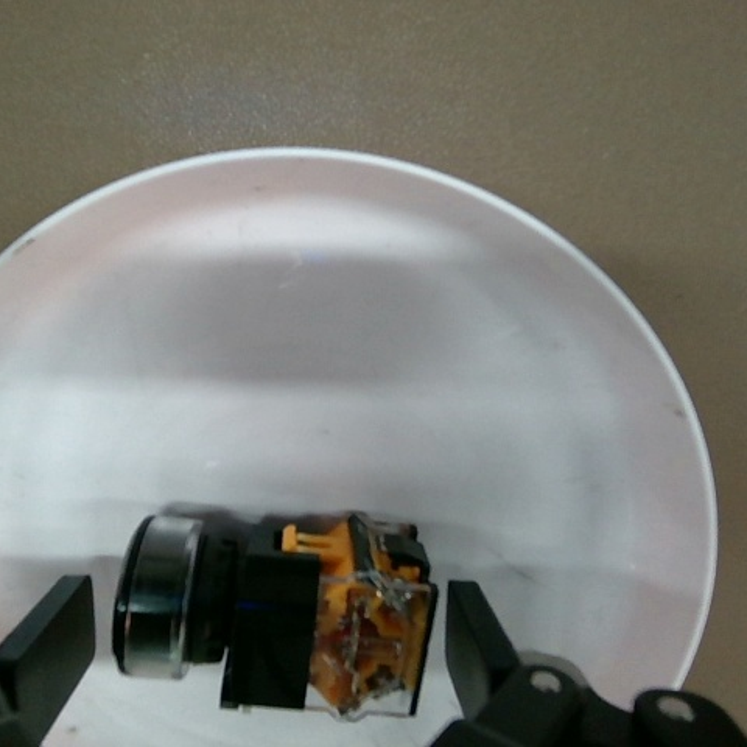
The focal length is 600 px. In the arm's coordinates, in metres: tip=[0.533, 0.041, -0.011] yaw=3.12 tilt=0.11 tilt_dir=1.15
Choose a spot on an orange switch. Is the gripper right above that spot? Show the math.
Orange switch: at (280, 623)
Going straight down, the gripper lands at: (275, 595)
Gap right in the picture ~ 0.005 m
Gap up in the picture ~ 0.017 m (as if seen from straight overhead; perspective puts the point's pixel below the landing spot)
Picture right, in the arm's axes = (cos(yaw), sin(yaw)) = (cos(3.12), sin(3.12)) = (-1.000, 0.022)
Picture up, in the arm's axes = (-sin(yaw), cos(yaw)) = (-0.022, -1.000)
Move = gap right * picture right + gap up * picture up = 0.005 * (-1.000, 0.022) + 0.017 * (-0.022, -1.000) = (-0.005, -0.017) m
Goal = tip + move = (0.533, 0.041) + (-0.005, -0.017) = (0.528, 0.024) m
Length of the move = sqrt((-0.005)**2 + (-0.017)**2) = 0.018 m
Lined up (within 0.02 m)? 0.018 < 0.02, so yes
